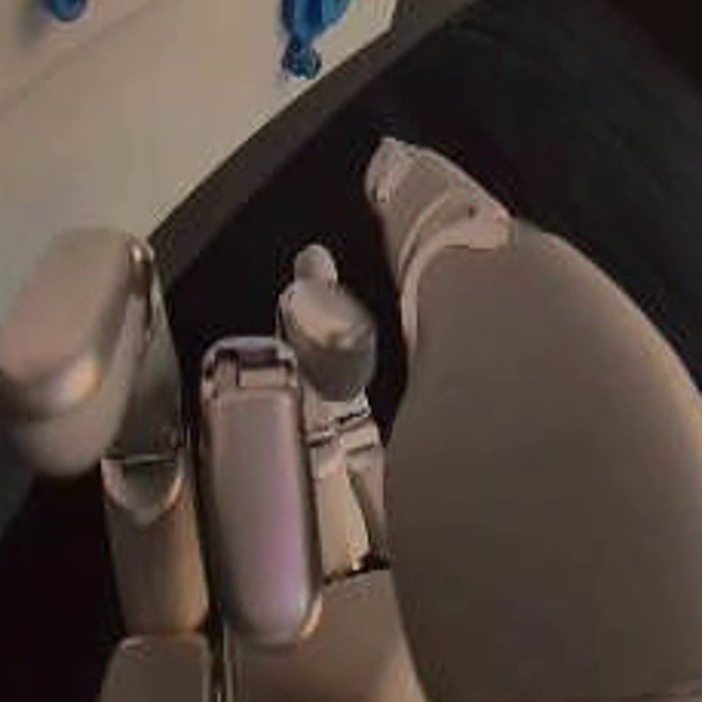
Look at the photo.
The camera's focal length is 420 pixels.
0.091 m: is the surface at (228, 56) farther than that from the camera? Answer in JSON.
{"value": true}
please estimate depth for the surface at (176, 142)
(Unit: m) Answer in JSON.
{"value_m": 0.199}
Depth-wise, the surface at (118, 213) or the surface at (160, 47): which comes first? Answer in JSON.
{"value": "surface at (160, 47)"}
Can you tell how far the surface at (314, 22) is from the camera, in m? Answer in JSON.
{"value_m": 0.223}
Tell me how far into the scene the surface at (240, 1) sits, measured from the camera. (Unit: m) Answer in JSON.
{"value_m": 0.178}
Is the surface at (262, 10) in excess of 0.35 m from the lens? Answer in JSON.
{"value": false}
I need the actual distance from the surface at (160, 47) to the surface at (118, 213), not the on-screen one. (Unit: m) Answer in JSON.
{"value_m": 0.066}
